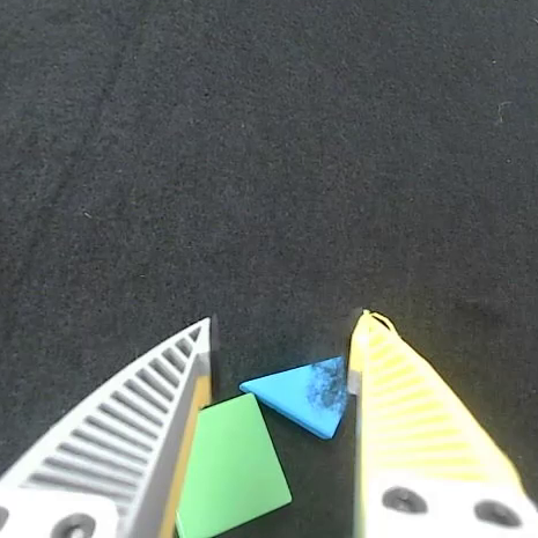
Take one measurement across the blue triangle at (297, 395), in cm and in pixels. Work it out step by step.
Actual span: about 2.0 cm
Endpoints: (290, 369), (307, 431)
Span in the image = sqrt((307 - 290)^2 + (431 - 369)^2) = 64 px
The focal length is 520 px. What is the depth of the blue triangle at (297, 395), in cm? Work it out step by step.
Distance from the camera = focal length * actual span / span in the image = 520 * 2.0 / 64 = 16.2 cm
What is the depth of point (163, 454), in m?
0.09
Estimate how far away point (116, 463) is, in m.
0.09
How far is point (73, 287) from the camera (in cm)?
18.6
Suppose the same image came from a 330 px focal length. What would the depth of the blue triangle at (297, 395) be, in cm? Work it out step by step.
Distance from the camera = focal length * actual span / span in the image = 330 * 2.0 / 64 = 10.3 cm
